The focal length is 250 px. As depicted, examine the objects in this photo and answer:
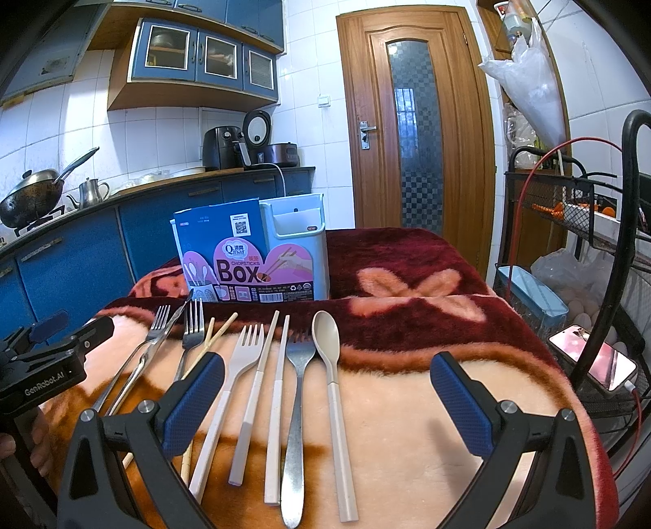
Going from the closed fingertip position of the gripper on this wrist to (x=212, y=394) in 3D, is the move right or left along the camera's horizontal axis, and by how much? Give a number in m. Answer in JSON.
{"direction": "left", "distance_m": 0.049}

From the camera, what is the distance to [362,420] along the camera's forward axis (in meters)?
0.131

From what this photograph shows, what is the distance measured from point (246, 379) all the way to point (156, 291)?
0.307 metres

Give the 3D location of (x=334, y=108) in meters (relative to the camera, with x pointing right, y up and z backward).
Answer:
(0.050, 1.095, -1.299)

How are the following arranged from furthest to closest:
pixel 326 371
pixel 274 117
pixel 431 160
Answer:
pixel 274 117
pixel 431 160
pixel 326 371

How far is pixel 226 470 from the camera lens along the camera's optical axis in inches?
3.93

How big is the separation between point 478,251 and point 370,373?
4.757 ft

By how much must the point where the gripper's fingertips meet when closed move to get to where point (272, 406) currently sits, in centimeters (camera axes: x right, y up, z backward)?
(-3.5, -4.1, -1.2)

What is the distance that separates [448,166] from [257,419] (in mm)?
1479

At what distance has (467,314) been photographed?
0.217 meters

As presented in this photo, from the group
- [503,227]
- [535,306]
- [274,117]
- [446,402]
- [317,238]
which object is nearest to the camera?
[446,402]

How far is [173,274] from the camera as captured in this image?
392mm

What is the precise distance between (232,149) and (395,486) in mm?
1411

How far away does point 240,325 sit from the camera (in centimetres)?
23.5

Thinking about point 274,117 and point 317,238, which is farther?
point 274,117

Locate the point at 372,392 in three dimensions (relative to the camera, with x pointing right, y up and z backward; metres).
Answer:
(0.030, -0.073, -0.151)

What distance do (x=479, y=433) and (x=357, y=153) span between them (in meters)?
1.546

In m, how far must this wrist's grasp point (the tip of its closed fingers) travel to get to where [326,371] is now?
0.053

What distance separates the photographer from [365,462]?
0.105 m

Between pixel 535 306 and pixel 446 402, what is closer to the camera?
pixel 446 402

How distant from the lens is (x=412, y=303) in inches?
9.70

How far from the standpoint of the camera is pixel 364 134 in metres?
1.286

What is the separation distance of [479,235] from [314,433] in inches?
58.87

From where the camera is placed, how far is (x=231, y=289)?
10.86 inches

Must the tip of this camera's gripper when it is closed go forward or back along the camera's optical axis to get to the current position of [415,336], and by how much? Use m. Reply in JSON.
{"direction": "forward", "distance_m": 0.069}

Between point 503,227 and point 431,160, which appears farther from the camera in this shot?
point 431,160

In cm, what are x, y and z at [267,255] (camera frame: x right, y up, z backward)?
(-6.0, 2.8, -25.2)
